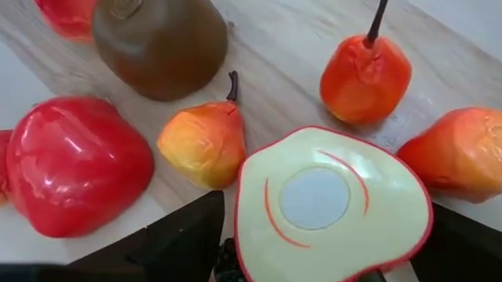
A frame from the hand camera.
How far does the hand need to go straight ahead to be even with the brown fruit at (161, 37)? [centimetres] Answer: roughly 2.1 centimetres
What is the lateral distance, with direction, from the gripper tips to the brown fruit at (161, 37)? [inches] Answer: 2.2 inches left
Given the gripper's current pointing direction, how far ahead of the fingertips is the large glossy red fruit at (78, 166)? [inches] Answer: roughly 0.3 inches
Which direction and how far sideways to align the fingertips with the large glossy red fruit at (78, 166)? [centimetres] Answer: 8.8 centimetres left
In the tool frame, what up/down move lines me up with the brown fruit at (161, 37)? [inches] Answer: 2.2 inches up
